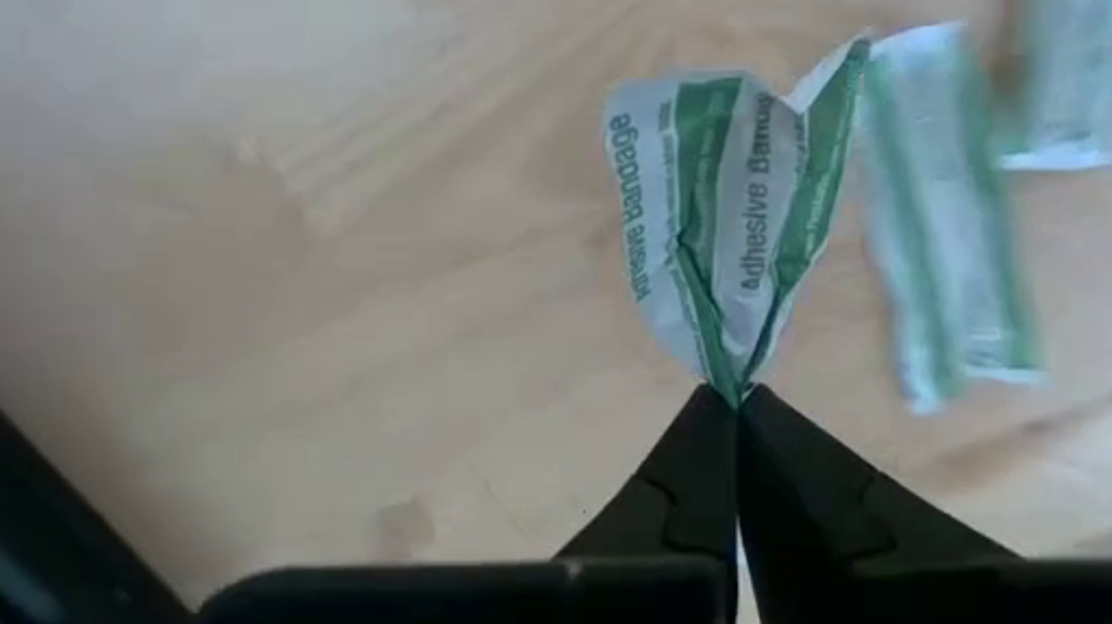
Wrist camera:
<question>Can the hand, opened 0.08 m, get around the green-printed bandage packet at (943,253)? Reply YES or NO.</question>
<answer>YES</answer>
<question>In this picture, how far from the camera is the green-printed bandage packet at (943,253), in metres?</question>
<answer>0.151 m</answer>
